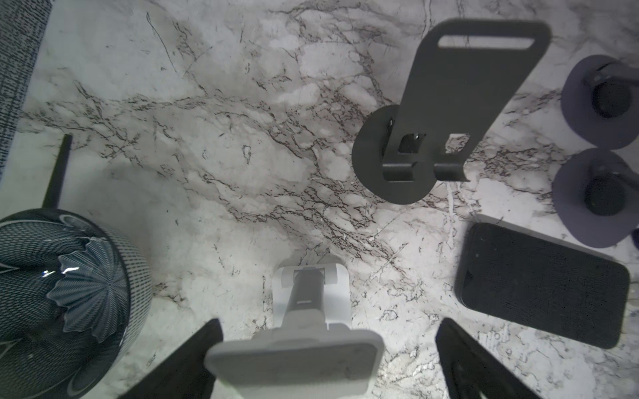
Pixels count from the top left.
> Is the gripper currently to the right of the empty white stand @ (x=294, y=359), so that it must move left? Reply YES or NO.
YES
